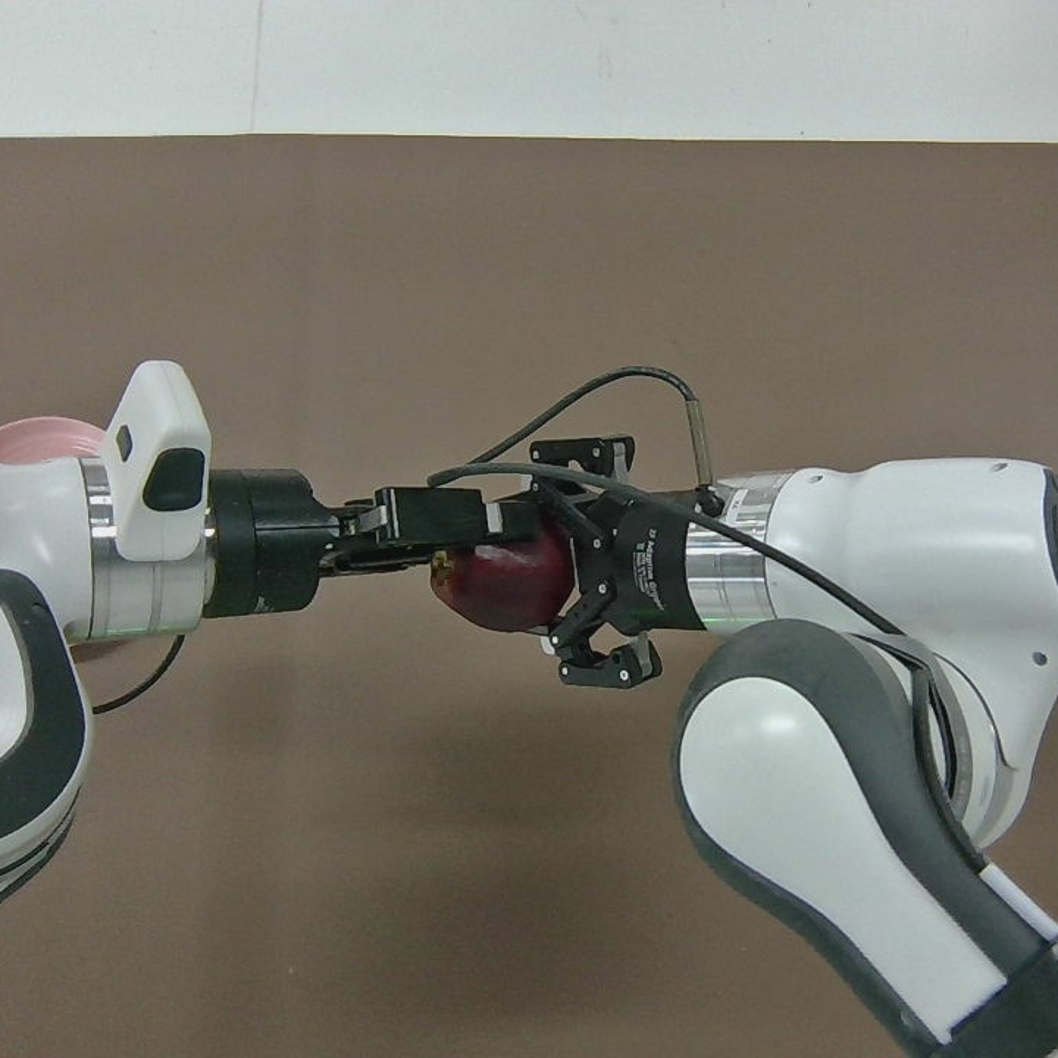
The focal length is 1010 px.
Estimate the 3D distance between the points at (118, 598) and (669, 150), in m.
0.657
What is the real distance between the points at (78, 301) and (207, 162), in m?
0.172
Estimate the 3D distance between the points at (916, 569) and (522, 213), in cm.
63.9
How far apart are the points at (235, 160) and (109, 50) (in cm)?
16.5
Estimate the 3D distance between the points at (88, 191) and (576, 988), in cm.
83.1
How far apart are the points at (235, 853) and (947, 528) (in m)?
0.681
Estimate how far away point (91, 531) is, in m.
0.445
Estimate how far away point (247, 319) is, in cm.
89.6
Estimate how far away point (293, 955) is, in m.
0.824
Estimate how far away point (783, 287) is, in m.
0.916
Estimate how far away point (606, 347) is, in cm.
89.9
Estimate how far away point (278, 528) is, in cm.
49.9
